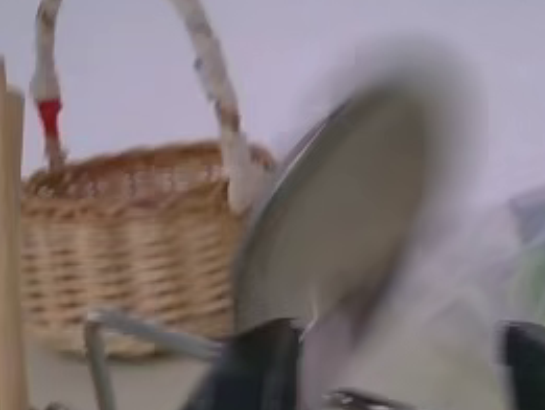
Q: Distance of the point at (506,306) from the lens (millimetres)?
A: ~433 mm
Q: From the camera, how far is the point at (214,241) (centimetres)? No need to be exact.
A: ~54 cm
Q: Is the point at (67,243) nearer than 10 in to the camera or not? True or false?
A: False
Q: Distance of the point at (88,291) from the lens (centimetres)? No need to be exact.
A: ~52 cm
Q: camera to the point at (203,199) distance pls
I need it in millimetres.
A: ~538 mm
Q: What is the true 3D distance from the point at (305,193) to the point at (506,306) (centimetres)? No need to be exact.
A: ~34 cm
